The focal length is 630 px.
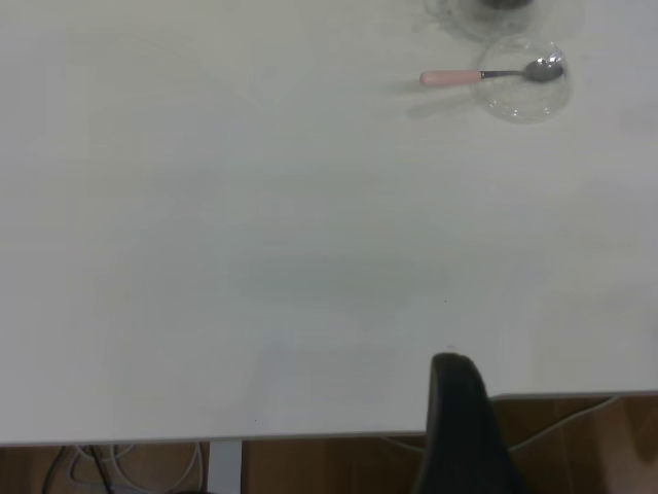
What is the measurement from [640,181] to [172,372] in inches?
16.02

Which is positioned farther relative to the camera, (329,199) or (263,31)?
(263,31)

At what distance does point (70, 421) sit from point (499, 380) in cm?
31.2

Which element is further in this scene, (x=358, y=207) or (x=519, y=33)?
(x=519, y=33)

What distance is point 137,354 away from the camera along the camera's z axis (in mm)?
474

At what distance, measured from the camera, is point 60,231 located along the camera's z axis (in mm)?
514

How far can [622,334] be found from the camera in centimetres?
47.9

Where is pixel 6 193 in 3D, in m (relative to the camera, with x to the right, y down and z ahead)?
(-0.273, -0.050, 0.528)

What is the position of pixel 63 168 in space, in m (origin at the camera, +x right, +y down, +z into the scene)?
(-0.231, -0.073, 0.537)

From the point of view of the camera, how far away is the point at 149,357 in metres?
0.47

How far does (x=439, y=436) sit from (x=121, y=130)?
20.47 inches

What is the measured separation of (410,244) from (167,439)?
0.24m

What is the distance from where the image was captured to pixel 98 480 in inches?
51.14

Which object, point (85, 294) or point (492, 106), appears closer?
point (85, 294)

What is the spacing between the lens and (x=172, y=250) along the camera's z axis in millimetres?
507

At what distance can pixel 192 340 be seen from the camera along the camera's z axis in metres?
0.48

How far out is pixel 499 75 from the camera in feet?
1.87

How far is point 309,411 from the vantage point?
18.04 inches

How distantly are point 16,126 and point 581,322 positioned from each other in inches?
19.60

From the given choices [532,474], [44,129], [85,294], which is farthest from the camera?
[532,474]

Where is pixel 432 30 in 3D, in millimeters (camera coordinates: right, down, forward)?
(90, -210, 595)

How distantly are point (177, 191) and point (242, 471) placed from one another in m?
0.93

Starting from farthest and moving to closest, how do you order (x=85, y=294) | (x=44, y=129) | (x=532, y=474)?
(x=532, y=474), (x=44, y=129), (x=85, y=294)
